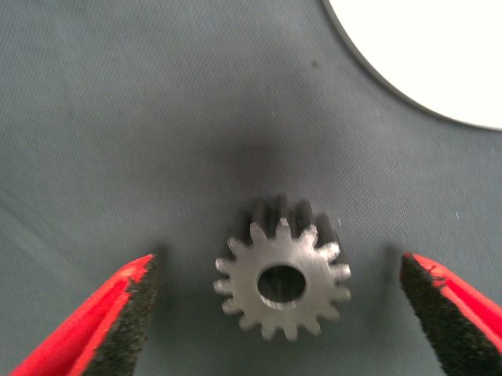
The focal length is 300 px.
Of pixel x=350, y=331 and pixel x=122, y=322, pixel x=122, y=322 is higher.
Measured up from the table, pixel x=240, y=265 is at 22 mm.
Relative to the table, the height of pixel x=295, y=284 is 18 mm.
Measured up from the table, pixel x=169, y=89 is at 0 mm.
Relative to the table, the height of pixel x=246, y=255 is 22 mm.
